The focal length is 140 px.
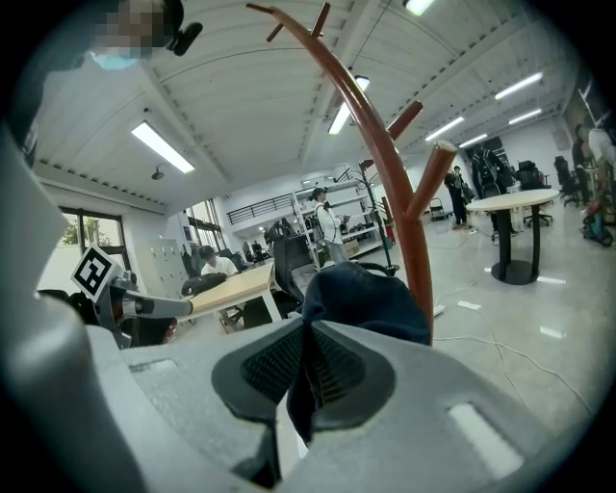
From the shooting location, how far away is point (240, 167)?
283.2 cm

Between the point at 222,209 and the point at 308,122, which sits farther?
the point at 222,209

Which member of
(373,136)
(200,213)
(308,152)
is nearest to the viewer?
(373,136)

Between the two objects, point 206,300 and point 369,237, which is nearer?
point 206,300

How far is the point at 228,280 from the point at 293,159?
10.710 ft

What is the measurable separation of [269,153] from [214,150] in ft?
3.782

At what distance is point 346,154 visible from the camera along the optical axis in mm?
3672

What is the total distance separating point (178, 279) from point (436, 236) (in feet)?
18.684

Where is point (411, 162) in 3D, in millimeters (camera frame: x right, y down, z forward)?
(3475, -2989, 3938)

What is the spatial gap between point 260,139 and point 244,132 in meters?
0.368

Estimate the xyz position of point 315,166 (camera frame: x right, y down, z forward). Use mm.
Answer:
(146, -2215, 3546)

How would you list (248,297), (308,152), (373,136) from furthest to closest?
1. (308,152)
2. (248,297)
3. (373,136)

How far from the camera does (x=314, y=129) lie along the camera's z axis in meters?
2.133

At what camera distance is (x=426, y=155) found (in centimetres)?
339.3

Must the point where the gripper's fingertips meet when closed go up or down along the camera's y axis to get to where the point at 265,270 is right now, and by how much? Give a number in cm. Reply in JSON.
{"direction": "down", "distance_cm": 14.4}

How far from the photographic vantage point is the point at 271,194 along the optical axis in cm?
452.6

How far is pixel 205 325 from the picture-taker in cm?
212.3

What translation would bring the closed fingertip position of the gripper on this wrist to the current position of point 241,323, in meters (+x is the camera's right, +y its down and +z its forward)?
(-0.985, 1.010, 1.758)

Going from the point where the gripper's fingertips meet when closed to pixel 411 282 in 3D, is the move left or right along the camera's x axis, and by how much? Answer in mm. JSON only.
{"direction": "right", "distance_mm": 136}

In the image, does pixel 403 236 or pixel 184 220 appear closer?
pixel 403 236

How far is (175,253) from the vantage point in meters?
2.425

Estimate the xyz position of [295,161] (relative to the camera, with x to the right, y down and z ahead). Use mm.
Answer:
(-352, -2265, 3387)

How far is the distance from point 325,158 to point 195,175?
3184 mm

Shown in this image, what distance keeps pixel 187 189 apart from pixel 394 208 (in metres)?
4.080

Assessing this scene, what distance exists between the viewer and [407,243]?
153mm

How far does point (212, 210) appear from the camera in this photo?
423.7cm

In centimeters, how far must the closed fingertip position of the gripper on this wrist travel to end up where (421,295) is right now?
15.3
